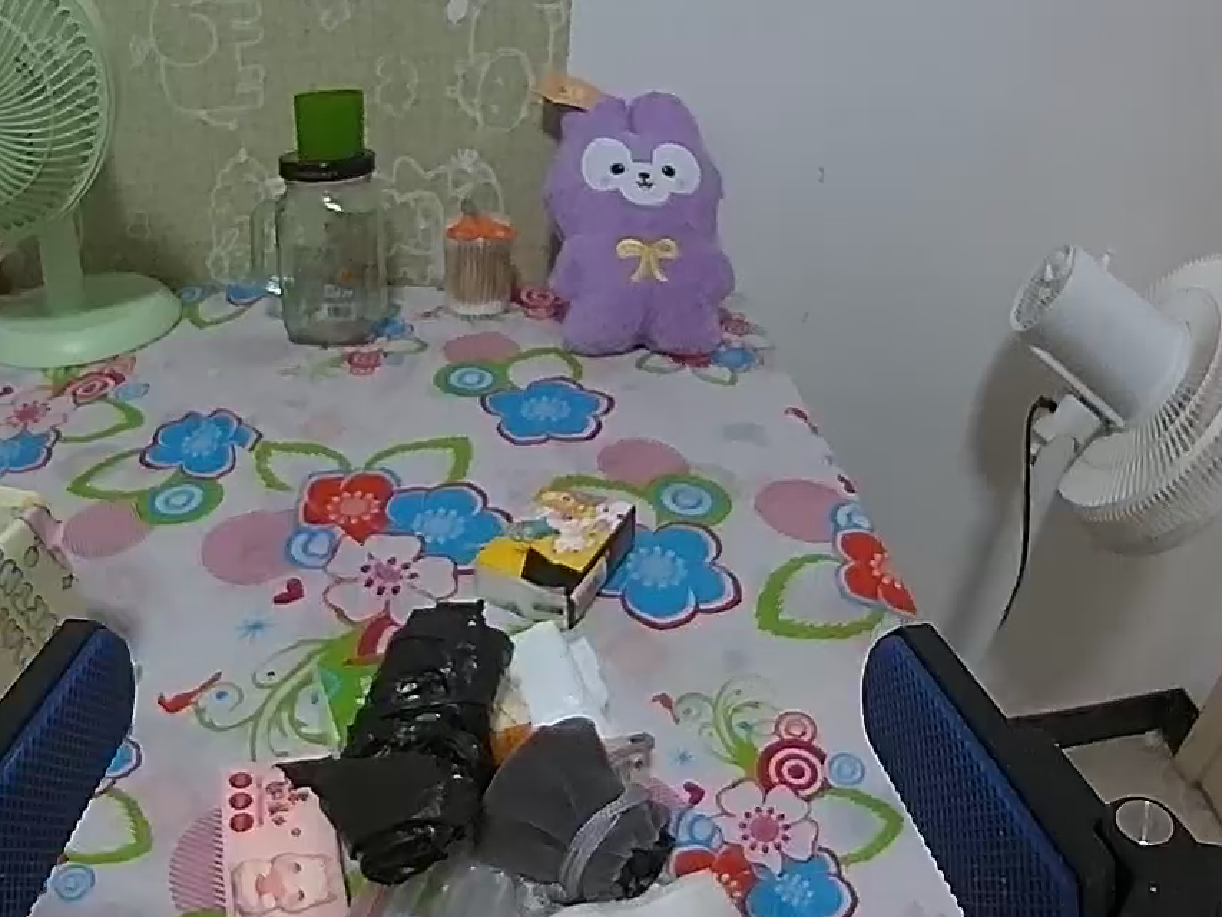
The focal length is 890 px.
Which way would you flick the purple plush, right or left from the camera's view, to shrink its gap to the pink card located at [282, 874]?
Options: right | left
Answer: left
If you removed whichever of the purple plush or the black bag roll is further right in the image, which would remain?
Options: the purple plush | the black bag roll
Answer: the black bag roll
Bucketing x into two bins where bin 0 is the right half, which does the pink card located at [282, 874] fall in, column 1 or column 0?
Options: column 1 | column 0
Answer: column 1
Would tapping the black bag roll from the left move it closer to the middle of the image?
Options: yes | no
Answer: yes
